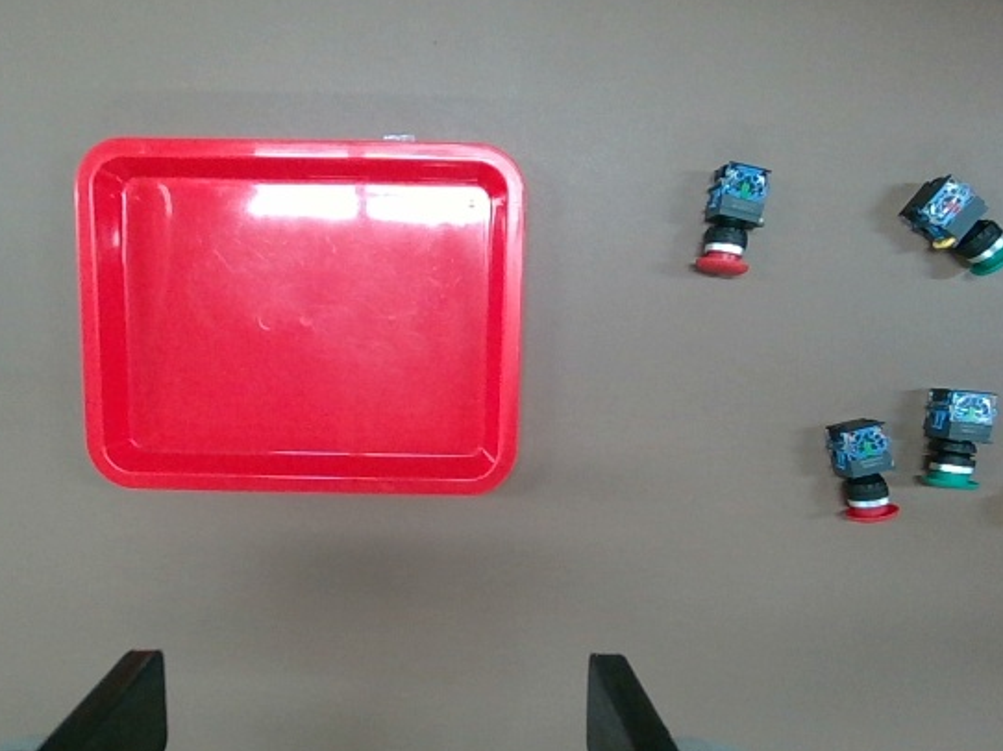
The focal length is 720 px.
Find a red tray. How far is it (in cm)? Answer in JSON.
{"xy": [302, 317], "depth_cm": 56.2}
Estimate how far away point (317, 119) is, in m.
0.542
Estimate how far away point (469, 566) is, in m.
0.595
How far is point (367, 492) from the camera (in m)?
0.558
